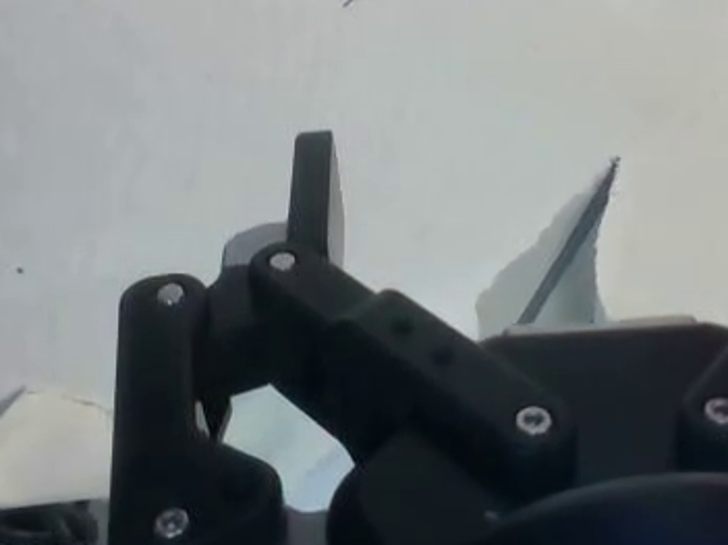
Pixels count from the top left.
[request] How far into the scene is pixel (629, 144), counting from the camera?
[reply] 23.1 inches
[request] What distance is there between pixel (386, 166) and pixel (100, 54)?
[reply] 5.4 inches
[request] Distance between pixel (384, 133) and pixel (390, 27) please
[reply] 2.2 inches
